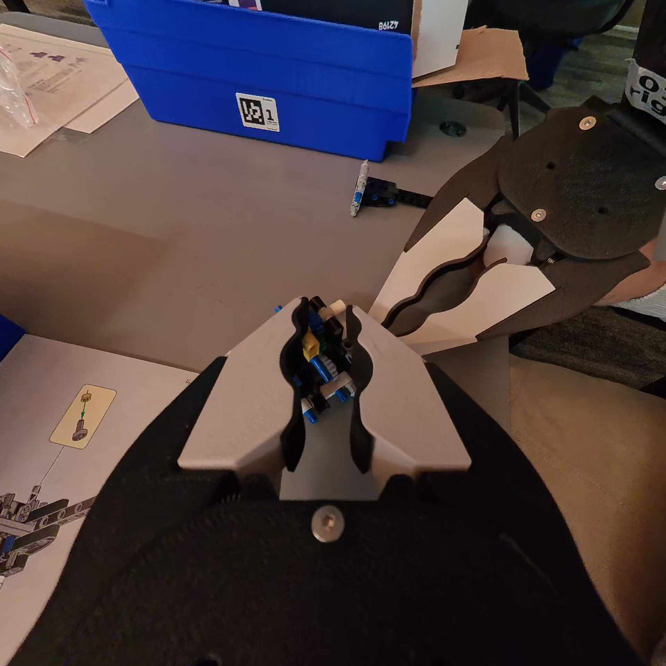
Q: How far off is the blue bin at [270, 71] from whoever took this picture in cm? Answer in a sentence.
A: The camera sees the blue bin at [270, 71] at a depth of 24.8 cm.
Q: Measure how much further back the grey table at [180, 252] is relative to point [333, 455]. Report lengths in cm. Answer in a sentence.
A: The range offset of the grey table at [180, 252] beyond point [333, 455] is 6.5 cm.
Q: Who's farther from the camera here, point [355, 510] or point [615, 522]? Answer in a sentence.
A: Depth comparison of point [355, 510] and point [615, 522]: the farther is point [615, 522].
Q: Could you estimate how far the open instruction booklet at [71, 414] is from the camera in cm? Answer in a sentence.
A: Along the camera's viewing axis, the open instruction booklet at [71, 414] is 16.9 cm out.
Q: Is the camera closer to point [132, 44] than to point [664, 381]?
A: yes
Q: How far is the open instruction booklet at [71, 414] to point [615, 522] in cm? Answer in a sentence.
A: Going straight from the open instruction booklet at [71, 414] to point [615, 522] covers 35.5 cm.
Q: what is distance between the blue bin at [270, 71] and the grey table at [180, 252]
Report lengths in cm. Answer in a sentence.
A: The 3D distance between the blue bin at [270, 71] and the grey table at [180, 252] comes to 18.0 cm.
Q: In this picture, how far from the camera is point [434, 374] in cm? Answer in a sentence.
A: The depth of point [434, 374] is 8.9 cm.
